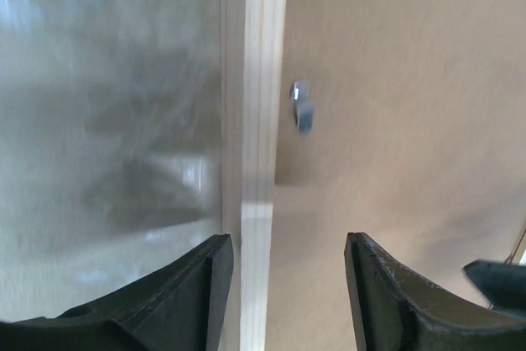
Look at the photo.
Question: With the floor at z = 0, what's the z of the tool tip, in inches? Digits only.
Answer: 1.2

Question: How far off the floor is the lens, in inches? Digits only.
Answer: 5.1

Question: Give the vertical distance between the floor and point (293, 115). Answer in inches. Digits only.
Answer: 0.0

